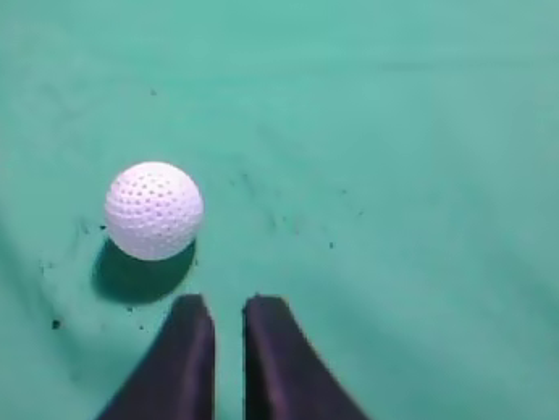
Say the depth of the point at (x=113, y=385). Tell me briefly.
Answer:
Estimated at 30.8 centimeters.
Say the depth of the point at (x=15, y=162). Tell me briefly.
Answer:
Estimated at 36.9 centimeters.
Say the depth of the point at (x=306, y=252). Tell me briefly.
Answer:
Estimated at 32.4 centimeters.
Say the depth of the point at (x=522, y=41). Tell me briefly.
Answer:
Estimated at 36.1 centimeters.
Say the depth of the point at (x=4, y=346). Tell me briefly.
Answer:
Estimated at 32.3 centimeters.
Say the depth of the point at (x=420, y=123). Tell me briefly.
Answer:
Estimated at 34.7 centimeters.
